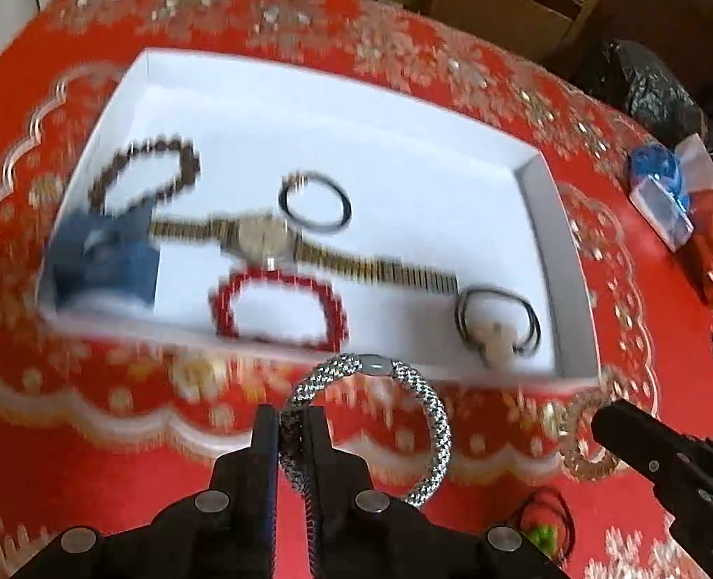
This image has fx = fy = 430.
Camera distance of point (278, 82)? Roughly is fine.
29 cm

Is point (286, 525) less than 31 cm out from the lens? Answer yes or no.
Yes

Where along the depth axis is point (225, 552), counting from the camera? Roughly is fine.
6 cm

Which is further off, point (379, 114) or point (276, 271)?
Point (379, 114)

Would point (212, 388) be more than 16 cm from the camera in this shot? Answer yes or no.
Yes

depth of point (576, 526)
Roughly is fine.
24 cm

